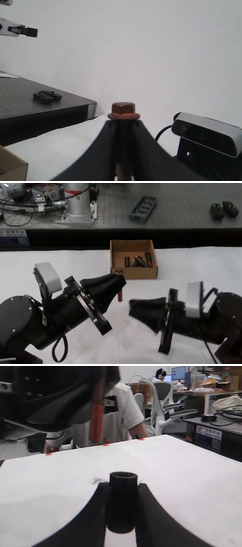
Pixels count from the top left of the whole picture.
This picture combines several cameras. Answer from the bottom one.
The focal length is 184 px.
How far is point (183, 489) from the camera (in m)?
0.365
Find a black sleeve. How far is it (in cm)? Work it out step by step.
Pixel: (122, 501)
Edges: (120, 533), (125, 472)
Apparent size = sqrt((125 - 120)^2 + (533 - 472)^2) = 61 px
Real size ≈ 3.4 cm
Distance from the camera = focal length * real size / apparent size = 184 * 3.4 / 61 = 10.3 cm
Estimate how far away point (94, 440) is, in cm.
12.3
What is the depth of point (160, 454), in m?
0.568
